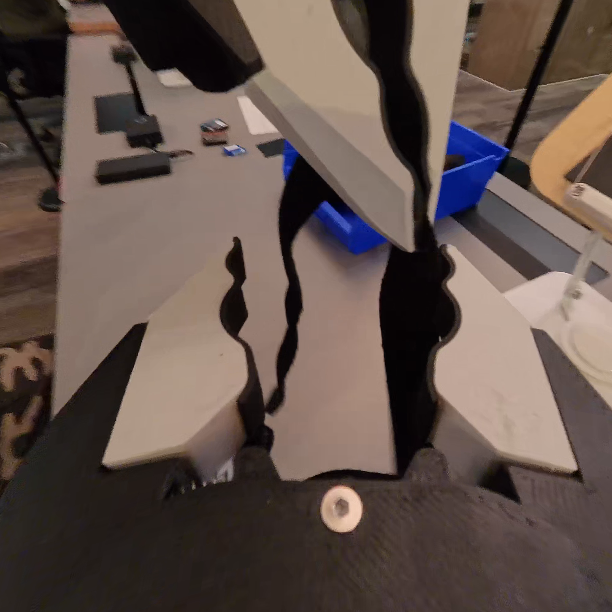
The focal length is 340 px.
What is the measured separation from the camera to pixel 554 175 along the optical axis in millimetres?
309

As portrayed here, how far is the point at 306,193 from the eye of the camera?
0.347 ft

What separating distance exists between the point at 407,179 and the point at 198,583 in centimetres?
8.5

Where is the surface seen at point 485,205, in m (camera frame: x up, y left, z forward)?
(0.179, -0.319, 0.554)

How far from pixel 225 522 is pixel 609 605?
50 mm

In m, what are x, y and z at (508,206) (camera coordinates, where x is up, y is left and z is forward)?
(0.178, -0.361, 0.552)

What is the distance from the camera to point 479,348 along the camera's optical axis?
0.079m

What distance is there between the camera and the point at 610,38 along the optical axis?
2.655 meters

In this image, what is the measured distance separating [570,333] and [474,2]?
613.3 centimetres

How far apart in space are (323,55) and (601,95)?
0.400 meters

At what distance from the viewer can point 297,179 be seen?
106 mm

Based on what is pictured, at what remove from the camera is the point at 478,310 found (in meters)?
0.090

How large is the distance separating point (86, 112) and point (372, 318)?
92.3 cm

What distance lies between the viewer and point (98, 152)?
737 mm

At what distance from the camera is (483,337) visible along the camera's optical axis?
0.082m

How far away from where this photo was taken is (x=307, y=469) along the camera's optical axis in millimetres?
322

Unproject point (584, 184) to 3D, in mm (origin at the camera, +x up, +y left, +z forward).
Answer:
(110, -252, 272)

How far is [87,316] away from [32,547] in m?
0.450
